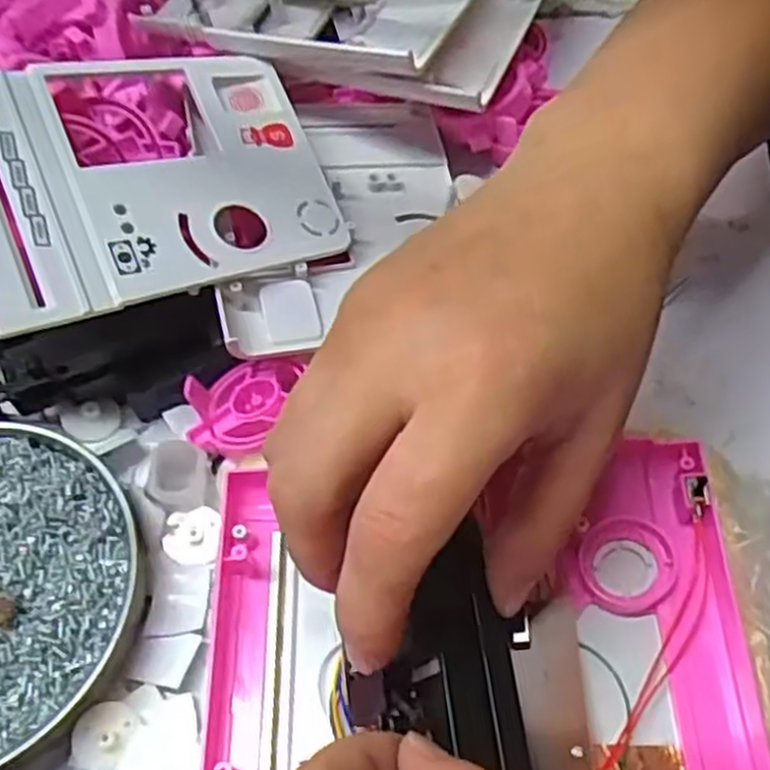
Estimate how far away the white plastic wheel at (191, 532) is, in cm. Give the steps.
Edge pixels: (200, 506), (200, 566)
Physical size ≈ 2.3 cm
Apparent size = 566 - 506 = 60 px
Focal length ≈ 800 px
Distance = focal length × physical size / apparent size = 800 × 2.3 / 60 = 30.7 cm
